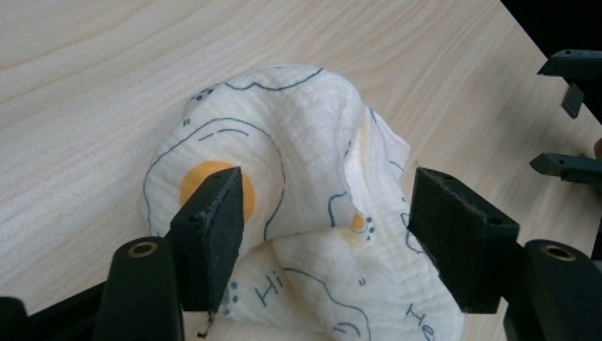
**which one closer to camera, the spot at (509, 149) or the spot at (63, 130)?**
The spot at (63, 130) is closer.

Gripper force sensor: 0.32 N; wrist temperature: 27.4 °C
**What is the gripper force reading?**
0.32 N

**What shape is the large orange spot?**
Round

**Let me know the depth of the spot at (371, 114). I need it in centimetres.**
I'd estimate 18.1 centimeters.

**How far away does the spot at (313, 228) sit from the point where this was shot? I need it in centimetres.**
Around 12.5 centimeters.

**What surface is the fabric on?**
It is on a light, wood-grained surface.

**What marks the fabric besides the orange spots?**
Dark wavy lines, dots and lettering

